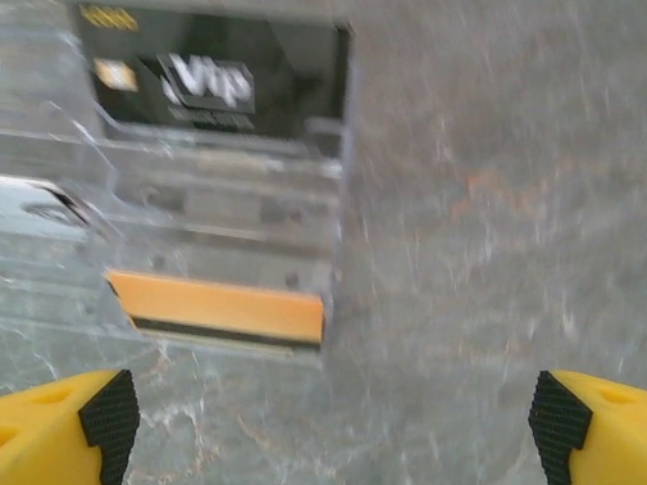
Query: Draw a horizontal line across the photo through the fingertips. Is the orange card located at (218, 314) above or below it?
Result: Above.
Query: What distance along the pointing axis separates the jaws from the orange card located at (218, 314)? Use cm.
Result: 10.1 cm.
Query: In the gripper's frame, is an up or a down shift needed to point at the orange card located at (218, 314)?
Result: Down.
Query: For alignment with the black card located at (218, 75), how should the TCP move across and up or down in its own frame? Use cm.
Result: Left: 3.8 cm / up: 3.9 cm.
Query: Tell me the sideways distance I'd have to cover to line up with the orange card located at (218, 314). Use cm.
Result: Left: 4.8 cm.
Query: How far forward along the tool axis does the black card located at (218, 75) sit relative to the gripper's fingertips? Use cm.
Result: 9.7 cm.
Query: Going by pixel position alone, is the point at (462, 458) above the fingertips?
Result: No.
